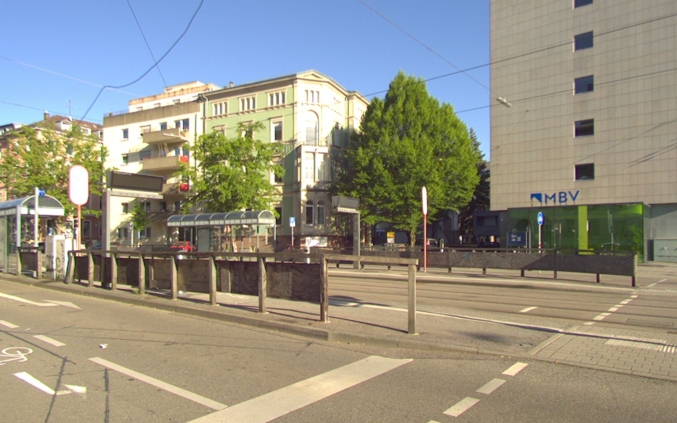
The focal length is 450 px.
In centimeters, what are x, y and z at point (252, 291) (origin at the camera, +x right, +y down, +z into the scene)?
(-158, 143, 815)

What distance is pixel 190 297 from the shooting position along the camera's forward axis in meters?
9.99

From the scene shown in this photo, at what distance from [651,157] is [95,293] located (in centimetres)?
3667

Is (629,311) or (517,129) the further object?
(517,129)

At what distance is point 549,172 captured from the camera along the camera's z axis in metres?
37.6

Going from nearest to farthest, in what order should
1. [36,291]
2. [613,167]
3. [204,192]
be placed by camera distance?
[36,291] < [613,167] < [204,192]

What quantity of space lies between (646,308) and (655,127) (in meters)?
29.8

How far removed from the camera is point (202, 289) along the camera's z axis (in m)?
9.03

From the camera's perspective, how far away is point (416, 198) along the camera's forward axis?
40382 millimetres

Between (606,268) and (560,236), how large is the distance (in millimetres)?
24494

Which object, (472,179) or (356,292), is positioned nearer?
(356,292)

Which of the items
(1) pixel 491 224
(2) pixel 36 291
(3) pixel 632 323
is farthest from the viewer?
(1) pixel 491 224

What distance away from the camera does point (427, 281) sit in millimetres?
15979

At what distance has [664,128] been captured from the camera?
33.3 m

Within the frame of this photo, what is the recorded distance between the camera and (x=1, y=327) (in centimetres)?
707

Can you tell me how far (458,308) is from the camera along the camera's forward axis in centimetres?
876

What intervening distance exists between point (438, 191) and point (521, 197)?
7.76 m

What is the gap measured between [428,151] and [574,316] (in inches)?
1054

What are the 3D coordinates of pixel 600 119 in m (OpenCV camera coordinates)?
(19.67, -6.65, 35.73)

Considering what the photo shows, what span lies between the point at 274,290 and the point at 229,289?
126 cm

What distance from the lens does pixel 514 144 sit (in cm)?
3935

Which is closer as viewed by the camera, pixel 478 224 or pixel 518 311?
pixel 518 311

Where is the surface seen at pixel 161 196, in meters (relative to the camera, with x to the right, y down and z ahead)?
(-5.39, -0.45, 13.42)
